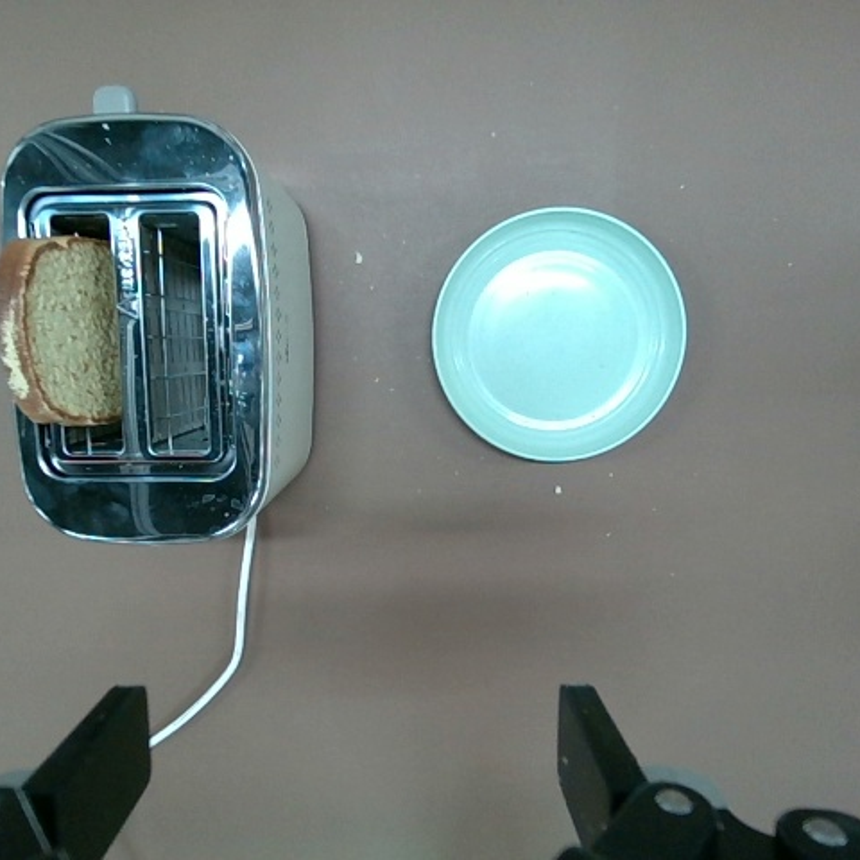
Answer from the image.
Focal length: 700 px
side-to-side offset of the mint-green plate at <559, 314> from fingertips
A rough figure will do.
Right: 5 inches.
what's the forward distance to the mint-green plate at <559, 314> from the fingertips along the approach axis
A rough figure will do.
16 inches.
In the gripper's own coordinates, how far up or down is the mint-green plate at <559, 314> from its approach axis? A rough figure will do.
Up: 5 inches.
